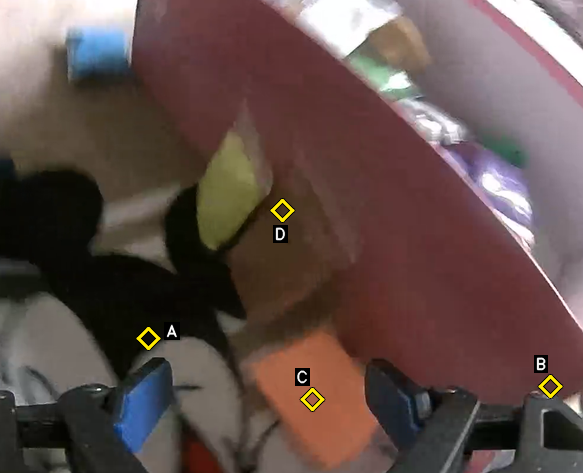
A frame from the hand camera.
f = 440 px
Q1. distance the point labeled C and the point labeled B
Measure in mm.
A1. 82 mm

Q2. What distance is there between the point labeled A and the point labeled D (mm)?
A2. 69 mm

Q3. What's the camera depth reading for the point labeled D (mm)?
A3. 163 mm

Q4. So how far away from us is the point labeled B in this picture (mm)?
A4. 117 mm

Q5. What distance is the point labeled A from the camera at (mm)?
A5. 156 mm

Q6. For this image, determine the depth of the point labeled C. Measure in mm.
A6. 147 mm

